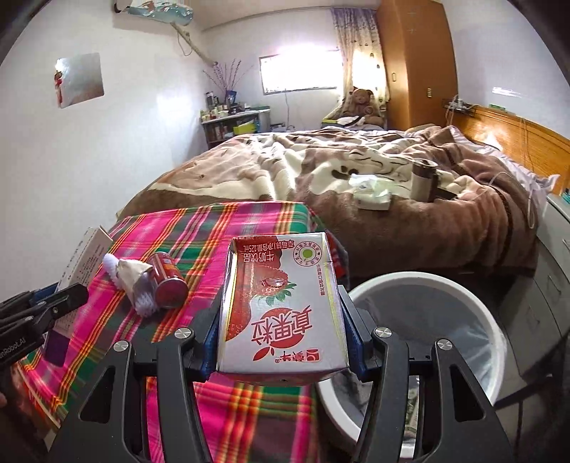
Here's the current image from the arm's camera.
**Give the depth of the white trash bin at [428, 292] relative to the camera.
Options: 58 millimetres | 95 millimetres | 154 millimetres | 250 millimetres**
250 millimetres

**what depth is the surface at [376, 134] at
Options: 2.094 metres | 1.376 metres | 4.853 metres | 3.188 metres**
1.376 metres

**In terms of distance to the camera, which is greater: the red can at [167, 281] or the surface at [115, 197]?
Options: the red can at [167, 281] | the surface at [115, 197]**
the surface at [115, 197]

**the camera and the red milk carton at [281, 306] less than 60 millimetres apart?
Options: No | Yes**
No

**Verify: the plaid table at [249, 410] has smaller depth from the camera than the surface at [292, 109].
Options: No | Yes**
Yes

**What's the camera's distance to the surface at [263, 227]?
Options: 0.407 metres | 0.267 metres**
0.407 metres

